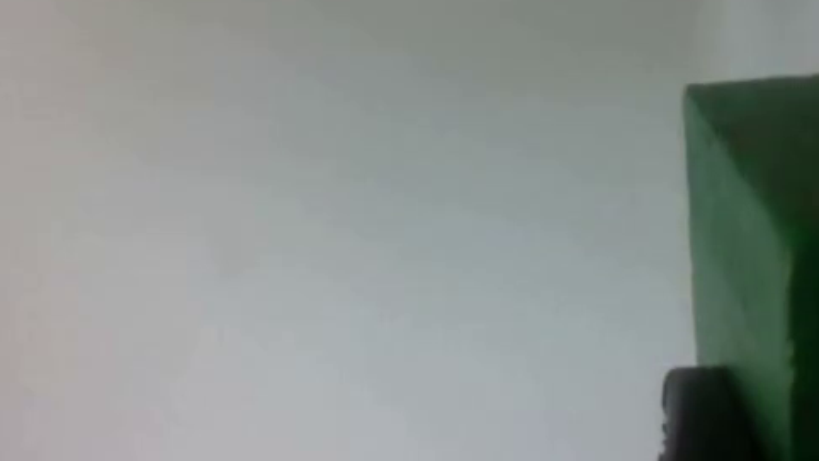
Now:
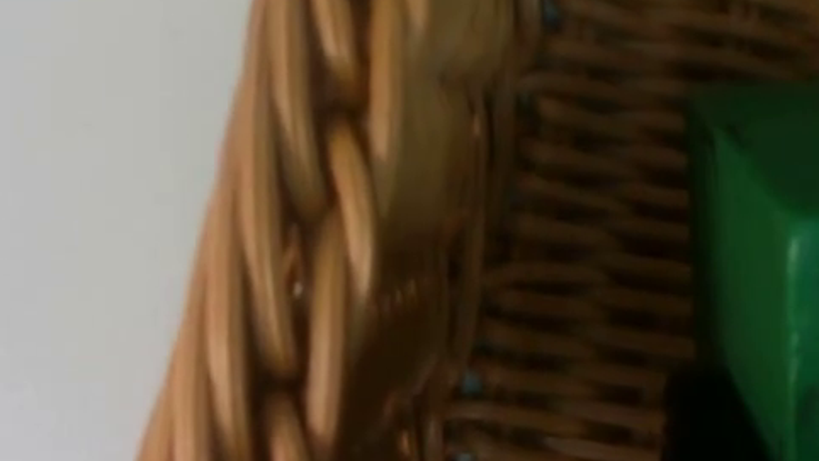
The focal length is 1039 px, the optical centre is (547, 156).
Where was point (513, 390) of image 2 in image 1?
out of view
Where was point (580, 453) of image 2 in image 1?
out of view
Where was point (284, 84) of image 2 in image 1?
out of view
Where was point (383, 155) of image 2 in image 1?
out of view
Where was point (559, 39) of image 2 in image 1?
out of view
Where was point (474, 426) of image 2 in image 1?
out of view
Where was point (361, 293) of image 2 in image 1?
out of view
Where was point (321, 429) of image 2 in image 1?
out of view
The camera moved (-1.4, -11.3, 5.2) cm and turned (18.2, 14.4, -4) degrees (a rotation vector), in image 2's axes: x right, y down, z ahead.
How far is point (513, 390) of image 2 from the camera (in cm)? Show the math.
Same point in image 1: out of view, so can't triangulate
Depth by eye ≈ 14.6 cm
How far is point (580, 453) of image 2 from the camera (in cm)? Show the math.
Same point in image 1: out of view, so can't triangulate
Depth by eye ≈ 14.9 cm
